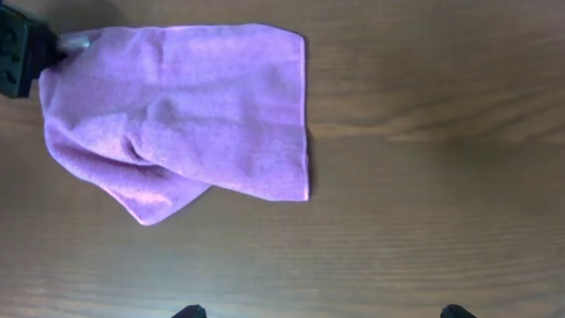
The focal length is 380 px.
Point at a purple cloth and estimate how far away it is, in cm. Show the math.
Location: (174, 101)
Edge pixels: (44, 128), (304, 121)
Span in pixels = √((304 - 44)² + (128 - 121)²) = 260 px
True span ≈ 24.6 cm
Distance = focal length · true span / span in pixels = 380 · 24.6 / 260 = 36.0 cm
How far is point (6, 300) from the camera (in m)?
0.35
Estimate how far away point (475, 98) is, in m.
0.39
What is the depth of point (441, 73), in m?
0.39
